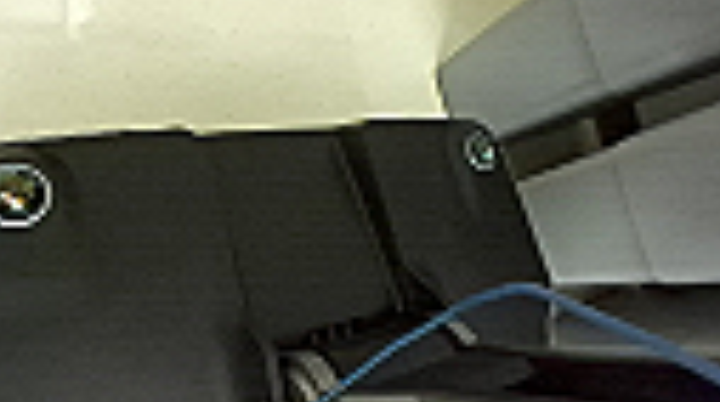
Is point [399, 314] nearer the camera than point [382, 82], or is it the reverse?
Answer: Point [399, 314] is the nearer one.
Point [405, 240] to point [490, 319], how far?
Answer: About 14.2 centimeters.
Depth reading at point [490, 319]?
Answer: 61.3 centimeters or so.
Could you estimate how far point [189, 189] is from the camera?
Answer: Roughly 48.7 centimeters.
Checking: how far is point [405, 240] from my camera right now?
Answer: The depth is 59.1 centimeters.
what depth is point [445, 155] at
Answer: Close to 67.6 centimeters.
